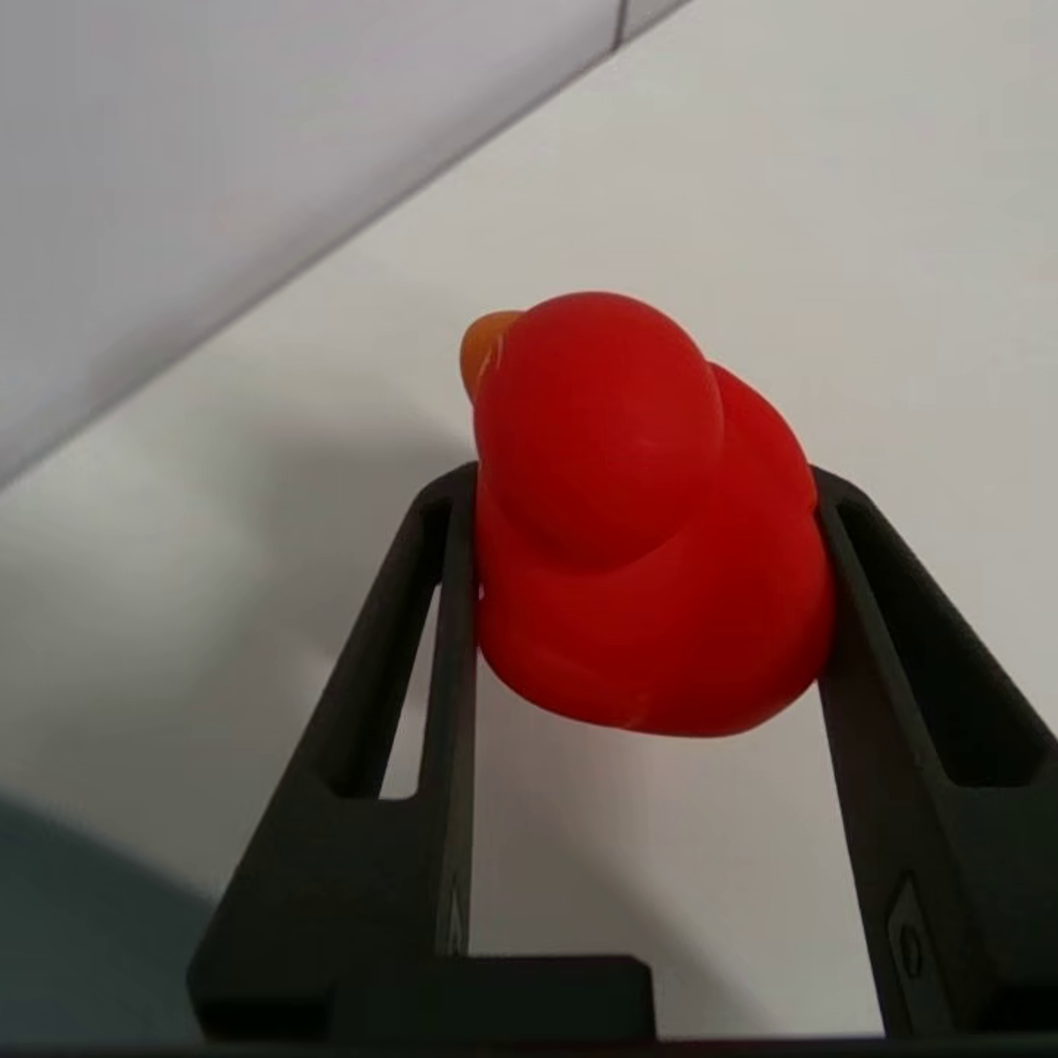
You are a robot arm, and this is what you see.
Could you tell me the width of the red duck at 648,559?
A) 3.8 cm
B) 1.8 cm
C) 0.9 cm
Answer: A)
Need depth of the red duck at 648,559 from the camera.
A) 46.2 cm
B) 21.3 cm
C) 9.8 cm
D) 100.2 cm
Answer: C)
